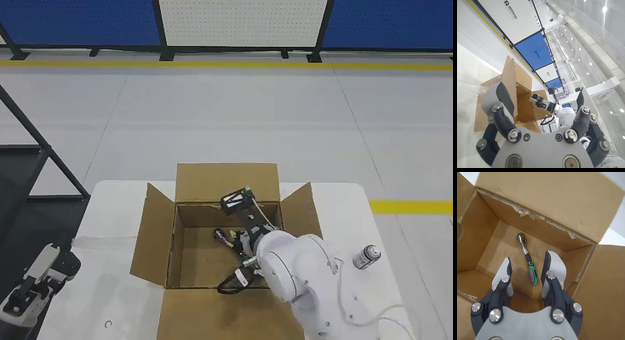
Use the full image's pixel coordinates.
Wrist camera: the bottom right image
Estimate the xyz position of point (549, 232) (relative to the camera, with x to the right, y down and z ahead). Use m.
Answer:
(0.020, -0.061, 0.229)

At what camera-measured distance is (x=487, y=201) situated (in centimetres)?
19.7

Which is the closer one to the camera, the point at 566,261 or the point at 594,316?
the point at 594,316

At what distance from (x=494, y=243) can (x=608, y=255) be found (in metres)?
0.34

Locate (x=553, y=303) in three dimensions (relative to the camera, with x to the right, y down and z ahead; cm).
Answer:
(1.0, 3.7, 6.8)

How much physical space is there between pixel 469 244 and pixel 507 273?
8.70 inches

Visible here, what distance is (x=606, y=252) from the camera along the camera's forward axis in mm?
169

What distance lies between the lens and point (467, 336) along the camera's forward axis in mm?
140

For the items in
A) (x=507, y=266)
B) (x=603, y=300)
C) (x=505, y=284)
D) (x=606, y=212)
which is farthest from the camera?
(x=606, y=212)

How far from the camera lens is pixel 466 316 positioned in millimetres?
147

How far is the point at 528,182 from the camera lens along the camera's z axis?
159 millimetres

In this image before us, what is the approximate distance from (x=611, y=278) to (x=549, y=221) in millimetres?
146

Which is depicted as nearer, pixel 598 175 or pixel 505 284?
pixel 505 284

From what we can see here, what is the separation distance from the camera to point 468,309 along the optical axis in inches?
5.96

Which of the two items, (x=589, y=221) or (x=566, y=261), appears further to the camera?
(x=566, y=261)

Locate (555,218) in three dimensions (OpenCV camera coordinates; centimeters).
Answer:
(2.9, -7.5, 17.5)

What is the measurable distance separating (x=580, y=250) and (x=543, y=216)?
136 millimetres

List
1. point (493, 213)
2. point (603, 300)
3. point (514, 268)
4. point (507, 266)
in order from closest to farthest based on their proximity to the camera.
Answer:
point (507, 266) < point (603, 300) < point (493, 213) < point (514, 268)

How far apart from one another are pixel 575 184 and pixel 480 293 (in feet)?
1.09

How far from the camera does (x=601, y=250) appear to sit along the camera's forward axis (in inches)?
7.04

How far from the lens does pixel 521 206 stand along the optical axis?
0.17 metres

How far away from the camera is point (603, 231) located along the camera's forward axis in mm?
182

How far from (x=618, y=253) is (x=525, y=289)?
0.956ft
